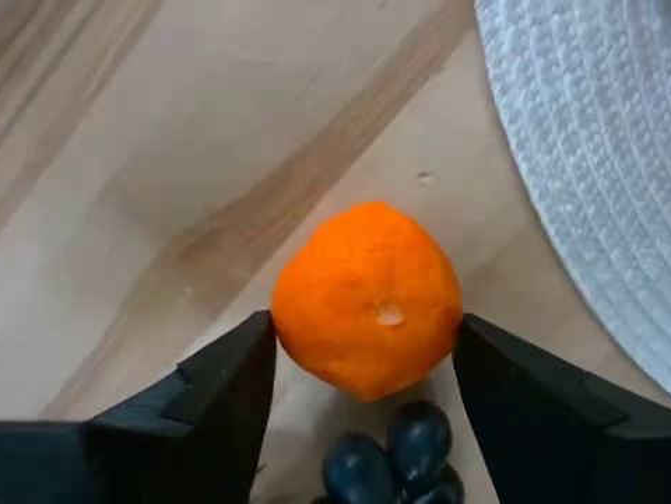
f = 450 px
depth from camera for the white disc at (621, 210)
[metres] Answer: ~0.115 m
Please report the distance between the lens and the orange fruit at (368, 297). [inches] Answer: ~3.8 in
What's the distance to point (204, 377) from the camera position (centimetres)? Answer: ~7.0 cm
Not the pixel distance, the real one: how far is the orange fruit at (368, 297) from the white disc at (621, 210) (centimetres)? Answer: ~7.1 cm
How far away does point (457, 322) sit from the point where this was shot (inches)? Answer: ~4.0 in
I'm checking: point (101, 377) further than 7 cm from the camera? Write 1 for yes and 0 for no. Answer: 1
